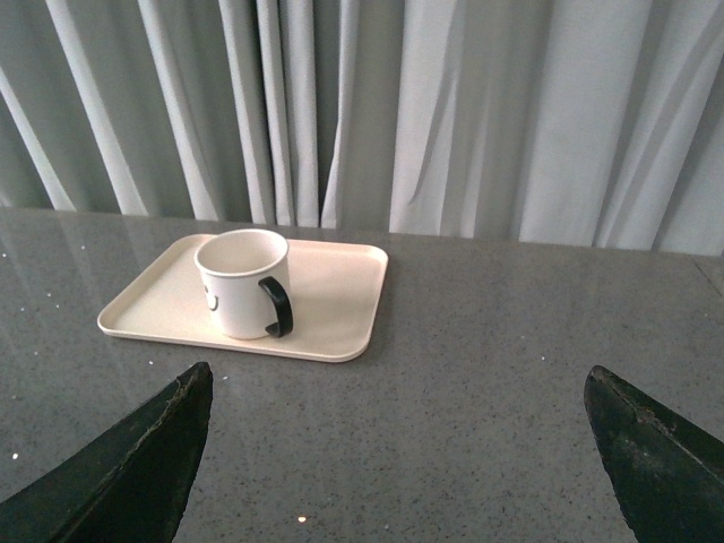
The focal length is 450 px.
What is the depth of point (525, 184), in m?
0.615
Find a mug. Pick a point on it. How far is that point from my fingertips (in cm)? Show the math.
Where the fingertips would meet: at (397, 378), depth: about 10.0 cm
Mug: at (232, 259), depth: about 50.5 cm
Ahead = object depth - fingertip depth = 50.5 - 10.0 = 40.5 cm
Right of the fingertips: about -15.3 cm
Down from the fingertips: about -4.2 cm
Distance = sqrt(ahead^2 + right^2 + down^2) = sqrt(40.5^2 + (-15.3)^2 + (-4.2)^2) = 43.5 cm
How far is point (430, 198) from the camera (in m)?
0.632
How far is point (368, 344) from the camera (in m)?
0.462
